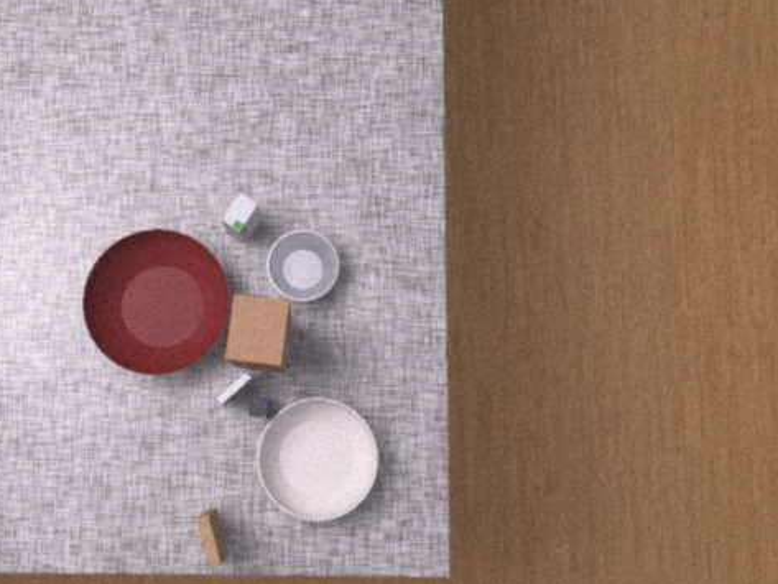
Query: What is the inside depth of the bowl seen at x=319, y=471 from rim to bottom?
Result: 3.8 centimeters
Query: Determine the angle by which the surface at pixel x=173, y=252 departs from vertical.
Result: 46 degrees
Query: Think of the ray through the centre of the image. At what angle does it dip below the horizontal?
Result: 80 degrees
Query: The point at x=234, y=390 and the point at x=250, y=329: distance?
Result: 10.6 centimeters
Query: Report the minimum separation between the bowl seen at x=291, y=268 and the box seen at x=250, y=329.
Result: 1.7 centimeters
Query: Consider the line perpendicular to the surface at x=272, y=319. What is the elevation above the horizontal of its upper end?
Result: 90 degrees
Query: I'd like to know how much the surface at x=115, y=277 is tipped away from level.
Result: 43 degrees
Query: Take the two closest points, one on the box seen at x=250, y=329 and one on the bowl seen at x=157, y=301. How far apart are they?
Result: 1.2 centimeters
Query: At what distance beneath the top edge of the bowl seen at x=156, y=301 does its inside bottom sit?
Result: 4.4 centimeters
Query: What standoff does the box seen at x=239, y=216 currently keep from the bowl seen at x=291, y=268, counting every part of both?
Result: 3.4 centimeters
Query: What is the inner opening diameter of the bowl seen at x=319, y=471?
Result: 13.2 centimeters
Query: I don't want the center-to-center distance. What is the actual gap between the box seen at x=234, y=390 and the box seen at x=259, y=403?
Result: 1.5 centimeters
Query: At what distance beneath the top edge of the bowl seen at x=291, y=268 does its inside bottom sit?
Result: 2.9 centimeters
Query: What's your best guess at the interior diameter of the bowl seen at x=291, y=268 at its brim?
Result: 7.9 centimeters
